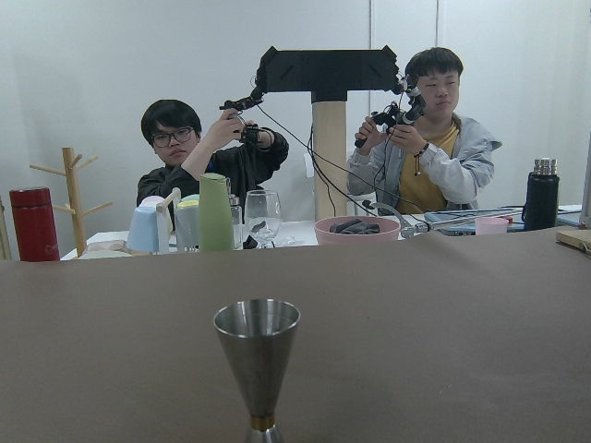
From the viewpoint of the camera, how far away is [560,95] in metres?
2.772

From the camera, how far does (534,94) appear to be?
2794 mm

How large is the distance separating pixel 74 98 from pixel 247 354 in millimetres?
2602

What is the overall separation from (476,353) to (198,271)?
418 millimetres

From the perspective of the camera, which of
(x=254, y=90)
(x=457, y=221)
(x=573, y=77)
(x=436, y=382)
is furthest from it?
(x=573, y=77)

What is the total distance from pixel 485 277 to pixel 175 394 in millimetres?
447

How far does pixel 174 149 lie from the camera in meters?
1.509

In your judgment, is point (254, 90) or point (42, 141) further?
point (42, 141)

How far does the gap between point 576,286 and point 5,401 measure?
2.120 feet

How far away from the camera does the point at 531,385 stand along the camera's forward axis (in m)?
0.353

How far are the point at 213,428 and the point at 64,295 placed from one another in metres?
0.380

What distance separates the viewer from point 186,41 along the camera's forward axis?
242.7cm

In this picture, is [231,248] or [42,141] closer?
[231,248]

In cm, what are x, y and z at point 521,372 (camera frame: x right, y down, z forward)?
(19.6, 12.9, 37.3)

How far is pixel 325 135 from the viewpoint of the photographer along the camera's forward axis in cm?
134.8

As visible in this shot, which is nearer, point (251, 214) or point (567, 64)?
point (251, 214)

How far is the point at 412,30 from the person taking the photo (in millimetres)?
2600

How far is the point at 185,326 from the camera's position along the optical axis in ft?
1.589

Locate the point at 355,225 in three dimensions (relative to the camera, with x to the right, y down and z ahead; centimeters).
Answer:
(13.2, 0.4, 94.5)

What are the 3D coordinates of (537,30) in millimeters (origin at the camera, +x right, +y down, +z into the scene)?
(1533, -1226, 2710)

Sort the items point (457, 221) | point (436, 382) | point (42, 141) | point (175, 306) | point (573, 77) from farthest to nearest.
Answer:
1. point (573, 77)
2. point (42, 141)
3. point (457, 221)
4. point (175, 306)
5. point (436, 382)

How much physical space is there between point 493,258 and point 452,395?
401 mm

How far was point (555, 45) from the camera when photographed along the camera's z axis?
9.014 feet
